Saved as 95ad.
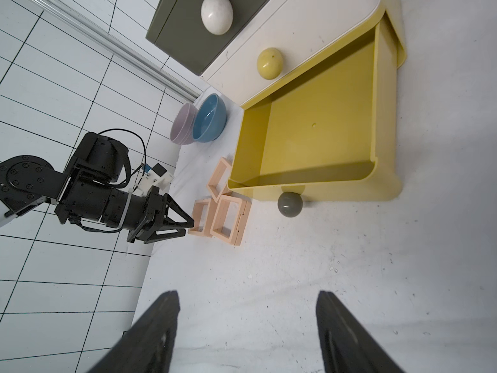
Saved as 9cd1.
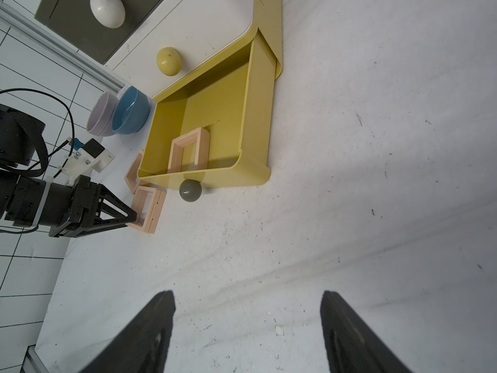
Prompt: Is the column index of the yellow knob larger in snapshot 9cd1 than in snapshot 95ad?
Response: no

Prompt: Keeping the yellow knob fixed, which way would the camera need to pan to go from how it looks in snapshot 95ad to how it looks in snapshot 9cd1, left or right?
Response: right

